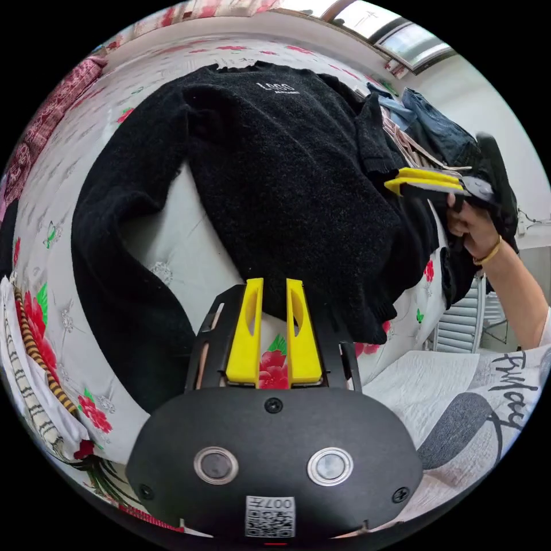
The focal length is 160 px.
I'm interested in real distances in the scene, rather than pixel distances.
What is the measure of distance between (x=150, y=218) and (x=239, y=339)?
5.37 inches

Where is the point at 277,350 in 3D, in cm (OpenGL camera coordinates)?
(0.0, -6.3, -13.9)

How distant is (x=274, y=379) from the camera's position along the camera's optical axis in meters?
0.14

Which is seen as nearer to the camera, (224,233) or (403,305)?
(224,233)

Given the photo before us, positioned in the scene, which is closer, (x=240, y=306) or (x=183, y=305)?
(x=240, y=306)

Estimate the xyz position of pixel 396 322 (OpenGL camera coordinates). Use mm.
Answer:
(170, -59, -187)

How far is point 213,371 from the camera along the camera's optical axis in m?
0.06

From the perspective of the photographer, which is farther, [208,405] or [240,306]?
[240,306]

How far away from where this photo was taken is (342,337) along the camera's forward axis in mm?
78

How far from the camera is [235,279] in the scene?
13.8 cm

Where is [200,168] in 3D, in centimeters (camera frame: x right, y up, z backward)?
(-7.6, 11.0, -12.4)

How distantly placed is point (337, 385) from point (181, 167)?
212mm

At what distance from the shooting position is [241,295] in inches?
3.96

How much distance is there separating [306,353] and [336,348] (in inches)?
0.60

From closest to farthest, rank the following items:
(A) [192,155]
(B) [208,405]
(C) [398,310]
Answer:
(B) [208,405] < (A) [192,155] < (C) [398,310]

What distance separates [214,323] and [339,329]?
69 mm

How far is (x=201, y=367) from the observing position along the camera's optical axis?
2.46 inches

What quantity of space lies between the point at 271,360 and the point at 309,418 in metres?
0.10

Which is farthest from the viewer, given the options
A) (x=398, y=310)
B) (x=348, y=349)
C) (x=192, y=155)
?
(x=398, y=310)

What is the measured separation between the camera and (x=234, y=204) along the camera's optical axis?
132 mm

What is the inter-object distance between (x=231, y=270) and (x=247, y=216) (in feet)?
0.16

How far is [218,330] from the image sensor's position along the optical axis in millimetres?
78

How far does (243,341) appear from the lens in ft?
0.24
